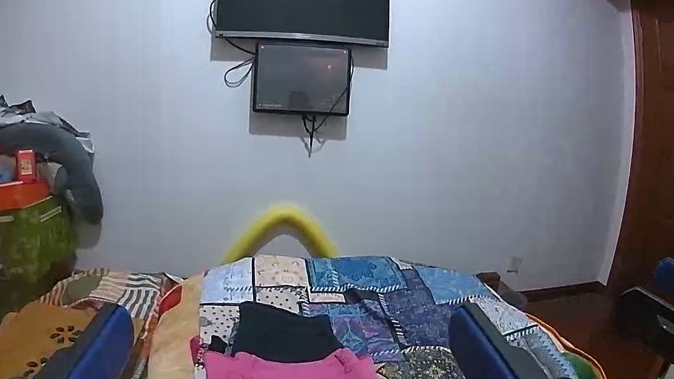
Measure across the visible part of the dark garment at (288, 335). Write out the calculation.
True size ~ 18.6 cm
Edge pixels: (236, 327), (340, 344)
Size in pixels = sqrt((340 - 236)**2 + (344 - 327)**2) = 105 px
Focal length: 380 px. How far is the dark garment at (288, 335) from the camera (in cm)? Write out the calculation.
Depth = focal length * true size / size in pixels = 380 * 18.6 / 105 = 67.3 cm
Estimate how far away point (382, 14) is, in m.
1.476
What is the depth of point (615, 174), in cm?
178.9
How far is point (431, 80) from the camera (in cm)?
161.4
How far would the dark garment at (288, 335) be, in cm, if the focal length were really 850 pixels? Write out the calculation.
Depth = focal length * true size / size in pixels = 850 * 18.6 / 105 = 150.6 cm
